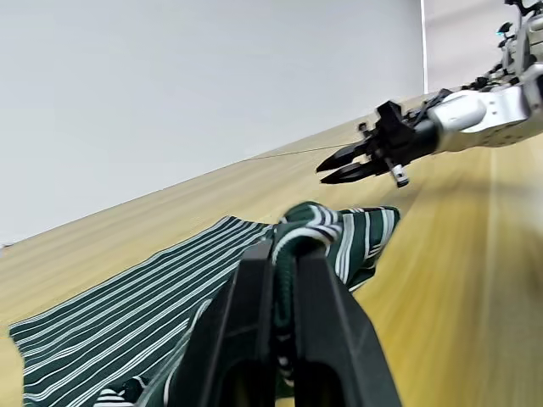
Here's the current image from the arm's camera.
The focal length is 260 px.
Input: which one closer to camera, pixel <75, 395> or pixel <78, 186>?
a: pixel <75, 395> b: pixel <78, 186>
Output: a
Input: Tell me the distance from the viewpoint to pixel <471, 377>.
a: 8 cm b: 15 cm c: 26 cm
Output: b
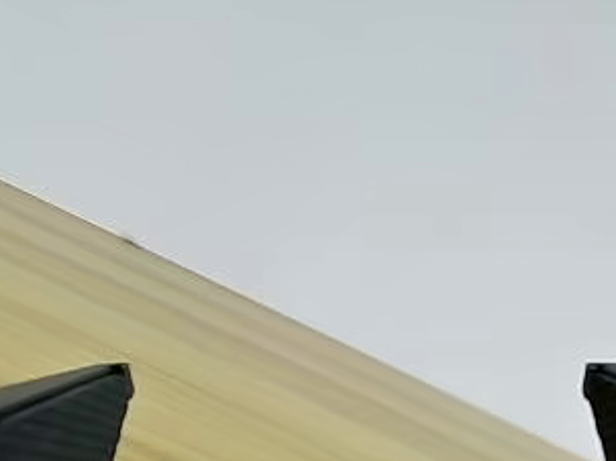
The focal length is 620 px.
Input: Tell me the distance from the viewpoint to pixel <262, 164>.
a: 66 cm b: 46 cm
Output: a
